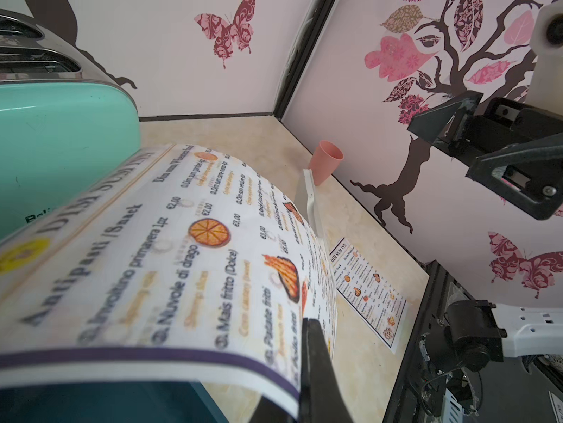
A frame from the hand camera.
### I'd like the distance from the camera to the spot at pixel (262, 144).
Close to 70.1 centimeters.

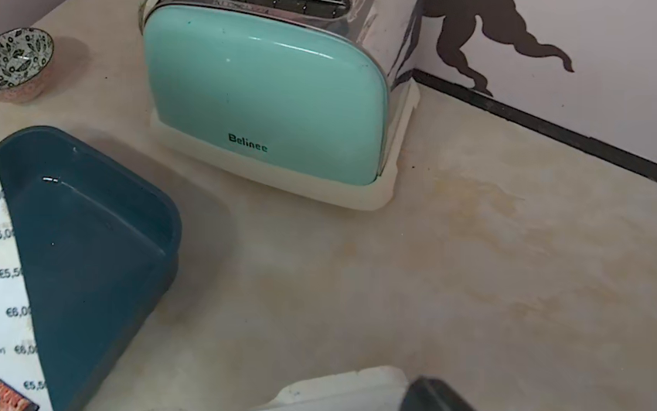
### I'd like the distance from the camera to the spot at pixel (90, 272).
Close to 50.1 centimeters.

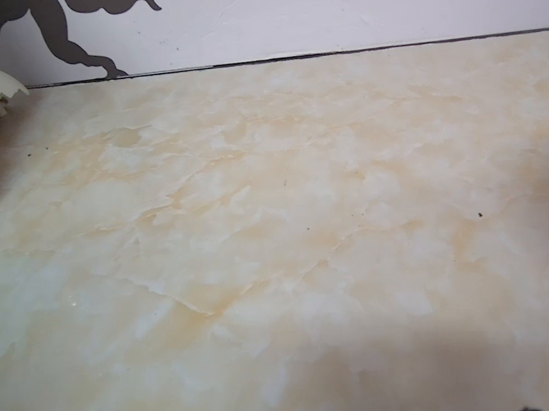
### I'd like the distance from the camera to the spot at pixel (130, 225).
Close to 28.0 centimeters.

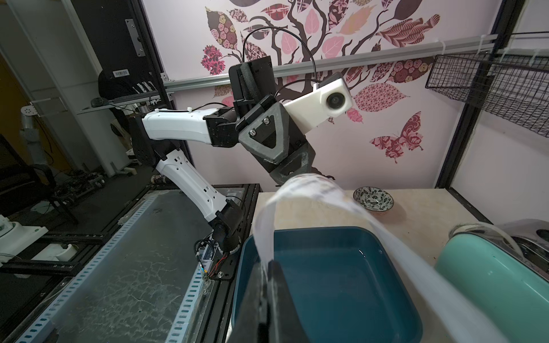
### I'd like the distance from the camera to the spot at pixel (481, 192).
Close to 60.7 centimeters.

